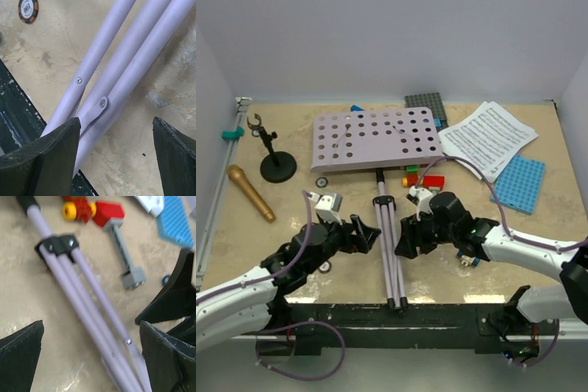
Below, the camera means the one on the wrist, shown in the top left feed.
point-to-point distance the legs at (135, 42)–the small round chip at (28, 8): 198 mm
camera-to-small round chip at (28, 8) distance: 283 mm
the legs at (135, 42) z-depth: 149 mm
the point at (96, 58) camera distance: 161 mm
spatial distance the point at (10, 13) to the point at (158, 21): 259 mm
